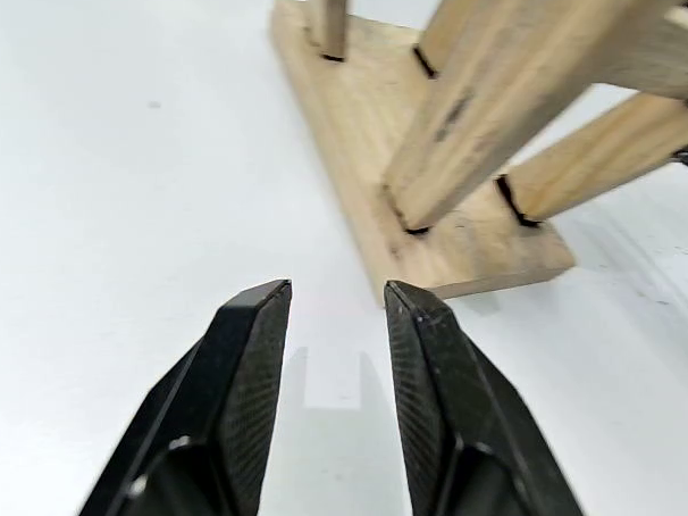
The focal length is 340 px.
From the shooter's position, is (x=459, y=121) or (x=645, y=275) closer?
(x=459, y=121)

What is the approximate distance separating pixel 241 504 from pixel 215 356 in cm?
2.7

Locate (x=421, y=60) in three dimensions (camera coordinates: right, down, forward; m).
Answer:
(0.060, -0.152, 0.273)

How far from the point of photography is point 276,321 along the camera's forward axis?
0.083 meters

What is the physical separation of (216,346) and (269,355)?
0.051ft

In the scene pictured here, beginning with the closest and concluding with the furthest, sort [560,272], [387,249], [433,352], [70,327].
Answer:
[433,352], [70,327], [387,249], [560,272]

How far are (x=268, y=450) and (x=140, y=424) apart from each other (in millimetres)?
29

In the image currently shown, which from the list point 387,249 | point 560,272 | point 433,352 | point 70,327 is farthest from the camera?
point 560,272

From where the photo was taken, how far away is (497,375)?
6.0 cm

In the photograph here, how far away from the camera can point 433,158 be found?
0.483ft

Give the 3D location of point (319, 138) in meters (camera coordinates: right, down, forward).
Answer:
(-0.015, -0.072, 0.212)

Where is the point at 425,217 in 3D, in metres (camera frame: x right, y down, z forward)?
(0.038, -0.019, 0.163)

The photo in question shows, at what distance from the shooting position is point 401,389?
3.05 inches

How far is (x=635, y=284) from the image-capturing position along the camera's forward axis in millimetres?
265

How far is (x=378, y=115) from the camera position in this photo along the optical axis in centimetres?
22.0

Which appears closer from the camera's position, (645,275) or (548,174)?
(548,174)

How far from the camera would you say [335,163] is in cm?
20.0

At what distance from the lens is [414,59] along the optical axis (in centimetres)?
27.2

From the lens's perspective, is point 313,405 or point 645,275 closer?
point 313,405

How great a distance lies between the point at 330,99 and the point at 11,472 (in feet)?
0.709

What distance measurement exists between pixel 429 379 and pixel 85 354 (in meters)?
0.127

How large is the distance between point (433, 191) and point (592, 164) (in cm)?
10.4

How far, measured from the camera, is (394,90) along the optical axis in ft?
0.790
